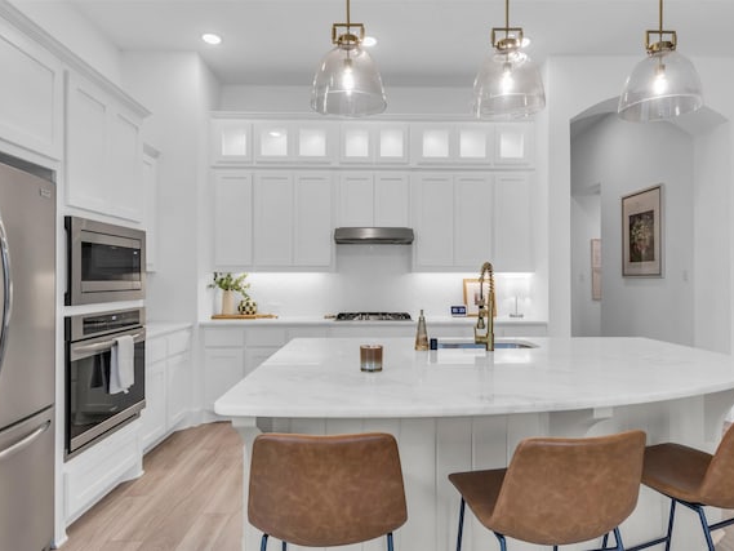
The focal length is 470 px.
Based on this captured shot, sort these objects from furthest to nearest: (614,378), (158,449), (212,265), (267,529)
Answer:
(212,265)
(158,449)
(614,378)
(267,529)

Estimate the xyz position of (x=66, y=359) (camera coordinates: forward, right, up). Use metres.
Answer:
(2.27, -1.42, -0.40)

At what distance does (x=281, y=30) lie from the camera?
3.77 m

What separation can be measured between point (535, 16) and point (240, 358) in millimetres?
3656

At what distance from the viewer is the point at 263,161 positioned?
14.7 ft

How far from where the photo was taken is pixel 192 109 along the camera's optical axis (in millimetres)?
4172

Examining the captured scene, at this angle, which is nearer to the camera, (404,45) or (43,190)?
(43,190)

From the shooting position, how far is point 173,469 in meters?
3.13

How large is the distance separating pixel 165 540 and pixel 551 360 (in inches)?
78.1

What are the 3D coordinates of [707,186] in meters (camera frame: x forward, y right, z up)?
(4.25, 3.15, 0.82)

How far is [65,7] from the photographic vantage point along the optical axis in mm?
3372

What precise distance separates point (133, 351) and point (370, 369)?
171 cm

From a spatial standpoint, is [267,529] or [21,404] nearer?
[267,529]

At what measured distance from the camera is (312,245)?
4.50m

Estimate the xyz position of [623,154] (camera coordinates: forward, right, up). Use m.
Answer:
(5.34, 2.97, 1.40)

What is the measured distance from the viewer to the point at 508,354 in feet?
7.11

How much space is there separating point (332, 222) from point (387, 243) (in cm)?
58

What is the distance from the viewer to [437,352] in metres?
2.22

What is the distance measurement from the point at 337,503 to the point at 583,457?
0.65 metres

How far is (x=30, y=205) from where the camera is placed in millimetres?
2001

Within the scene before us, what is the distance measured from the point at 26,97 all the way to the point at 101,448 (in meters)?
1.79

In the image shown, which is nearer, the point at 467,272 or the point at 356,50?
the point at 356,50

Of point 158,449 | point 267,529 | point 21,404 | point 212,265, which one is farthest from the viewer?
point 212,265
